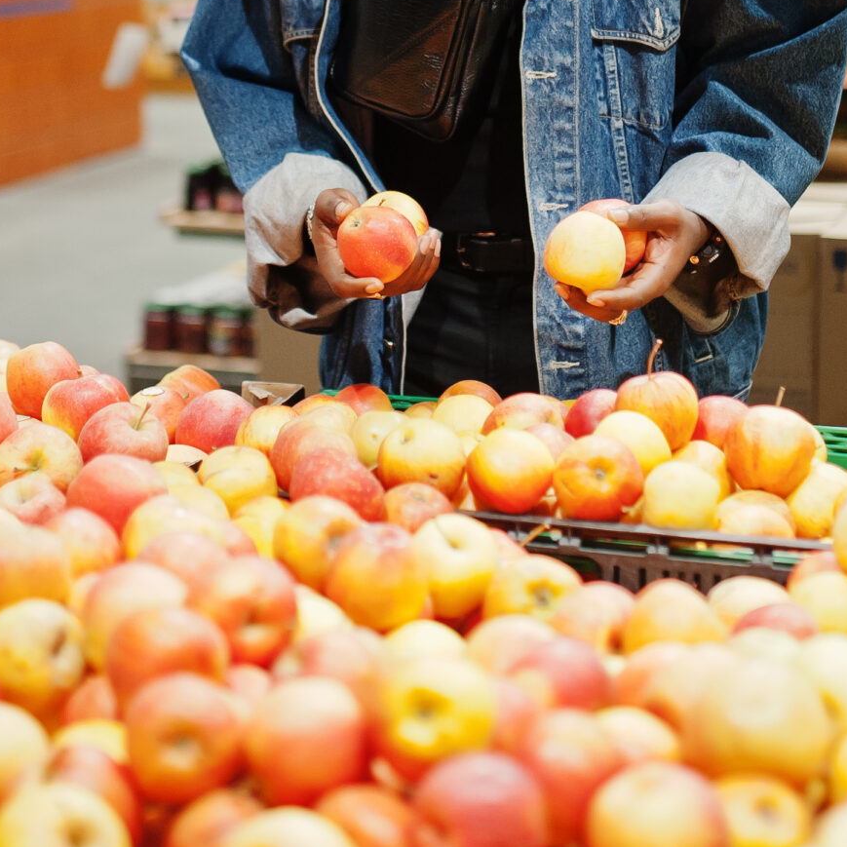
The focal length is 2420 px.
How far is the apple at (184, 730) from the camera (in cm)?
144.0
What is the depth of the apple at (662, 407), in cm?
213.0
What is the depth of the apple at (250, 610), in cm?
163.0
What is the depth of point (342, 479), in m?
1.88
